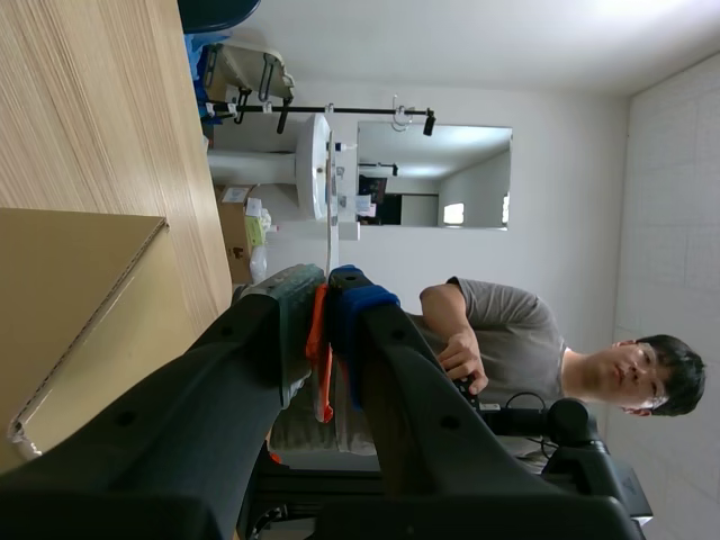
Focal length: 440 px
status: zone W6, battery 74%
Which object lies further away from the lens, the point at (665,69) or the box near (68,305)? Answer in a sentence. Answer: When the point at (665,69) and the box near (68,305) are compared by camera distance, the farther is the point at (665,69).
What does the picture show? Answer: A sideways view past a black gripper shows someone in a grey shirt in a white-walled room, with a sink, a mirror and an open cardboard box.
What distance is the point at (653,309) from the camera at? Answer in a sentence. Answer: The camera sees the point at (653,309) at a depth of 7.4 feet.
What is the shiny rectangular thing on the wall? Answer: A mirror
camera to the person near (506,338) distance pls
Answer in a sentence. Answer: The person near (506,338) sits 3.3 feet from the camera.
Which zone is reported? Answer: Zone W6
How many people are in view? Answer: There is one person in view.
